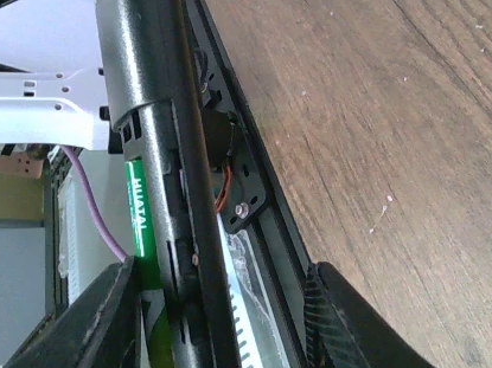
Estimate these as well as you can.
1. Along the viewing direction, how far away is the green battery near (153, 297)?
Roughly 8.5 centimetres.
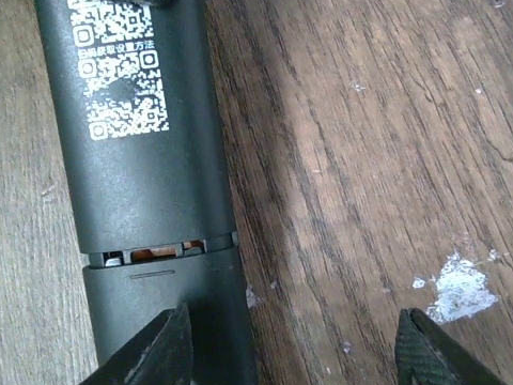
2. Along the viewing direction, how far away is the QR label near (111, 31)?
Roughly 9.5 centimetres.
